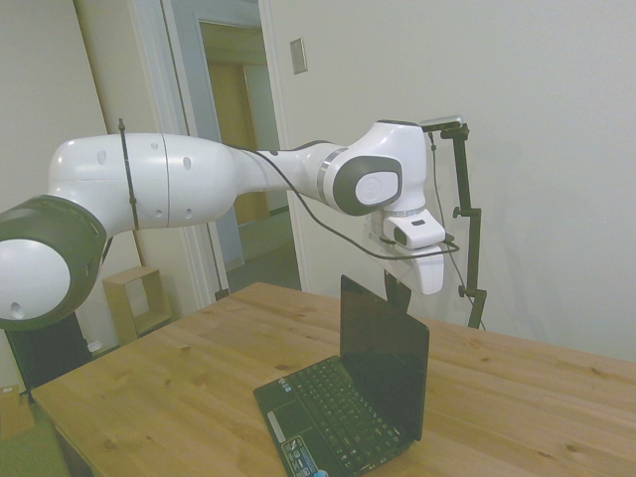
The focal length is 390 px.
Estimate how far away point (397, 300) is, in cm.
68.7
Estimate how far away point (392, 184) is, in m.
0.55
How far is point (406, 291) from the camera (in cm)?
66.8
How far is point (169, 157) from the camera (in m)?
0.41
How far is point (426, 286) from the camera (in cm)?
58.2
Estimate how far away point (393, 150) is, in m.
0.55
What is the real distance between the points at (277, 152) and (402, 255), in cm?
25.4
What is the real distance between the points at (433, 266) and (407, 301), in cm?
12.6
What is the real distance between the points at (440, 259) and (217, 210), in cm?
33.1
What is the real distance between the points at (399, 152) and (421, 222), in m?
0.11
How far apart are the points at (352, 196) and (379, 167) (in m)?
0.05
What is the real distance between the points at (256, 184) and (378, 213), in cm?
19.2
